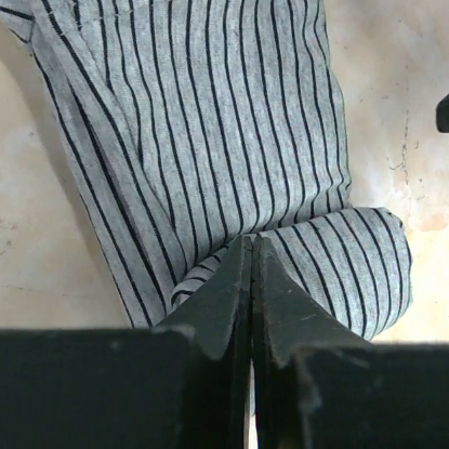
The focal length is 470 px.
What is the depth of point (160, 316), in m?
0.144
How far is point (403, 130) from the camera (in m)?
0.204
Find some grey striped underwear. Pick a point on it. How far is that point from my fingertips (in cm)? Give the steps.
Where the fingertips would meet: at (252, 250), depth: about 14.9 cm
Grey striped underwear: at (166, 21), depth: about 13.6 cm
Forward = object depth - fingertip depth = 13.6 - 14.9 = -1.3 cm
Right of the fingertips: about -2.5 cm
Down from the fingertips: about -6.8 cm
Total distance = sqrt(forward^2 + right^2 + down^2) = sqrt((-1.3)^2 + (-2.5)^2 + (-6.8)^2) = 7.4 cm
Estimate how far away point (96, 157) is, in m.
0.133
